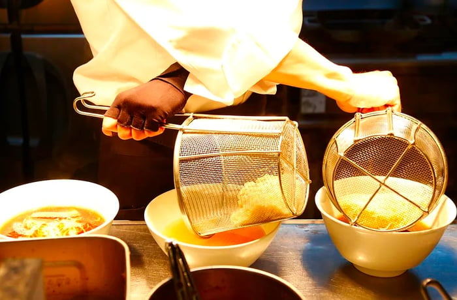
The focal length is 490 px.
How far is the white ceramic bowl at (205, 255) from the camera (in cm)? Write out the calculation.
Opposite edges: (144, 212), (266, 249)
True span ≈ 25.6 cm
Span in the image = sqrt((266 - 144)^2 + (249 - 212)^2) = 127 px
Distance from the camera = focal length * true span / span in the image = 490 * 25.6 / 127 = 98.8 cm
